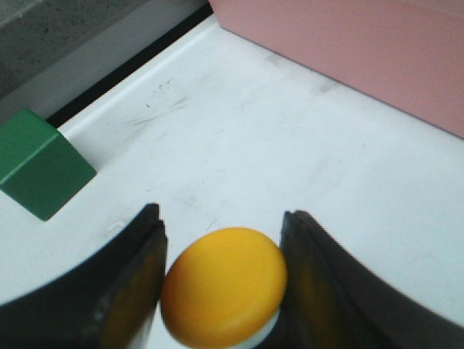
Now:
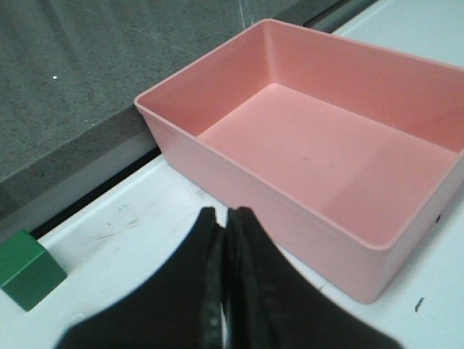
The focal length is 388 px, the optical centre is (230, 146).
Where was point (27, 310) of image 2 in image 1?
[44, 219]
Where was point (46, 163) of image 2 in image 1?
[48, 11]
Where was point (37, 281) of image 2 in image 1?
[54, 179]
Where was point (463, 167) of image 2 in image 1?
out of view
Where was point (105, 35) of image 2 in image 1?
out of view
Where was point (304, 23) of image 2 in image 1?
out of view
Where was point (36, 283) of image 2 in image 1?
[52, 181]
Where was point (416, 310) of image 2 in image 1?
out of view
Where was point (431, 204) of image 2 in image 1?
out of view
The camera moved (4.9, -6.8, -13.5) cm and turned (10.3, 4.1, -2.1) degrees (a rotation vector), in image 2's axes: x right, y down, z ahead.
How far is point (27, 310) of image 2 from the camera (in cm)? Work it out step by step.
Same point in image 1: (44, 219)
Lens distortion: small
With the camera's turn undone = (44, 219) rotated by (-10.3, -4.1, 2.1) degrees = (-7, 291)
Disparity in x = -7 - 27 = -34 px
Pixels from centre = -7 - 230 = -237 px
Depth = (focal length × move right - pixels from centre × move ahead) / disparity = (388 × 4.9 - (-237) × (-13.5)) / (-34) = (1901.2 - 3199.5) / (-34) = -1298.3 / (-34) = 38.2 cm
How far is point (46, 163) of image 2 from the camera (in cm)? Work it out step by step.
Same point in image 1: (48, 11)
Lens distortion: small
With the camera's turn undone = (48, 11) rotated by (-10.3, -4.1, 2.1) degrees = (26, 75)
Disparity in y = 75 - 163 = -88 px
Pixels from centre = 75 - 146 = -71 px
Depth = (focal length × move down - pixels from centre × move ahead) / disparity = (388 × (-6.8) - (-71) × (-13.5)) / (-88) = (-2638.4 - 958.5) / (-88) = -3596.9 / (-88) = 40.9 cm
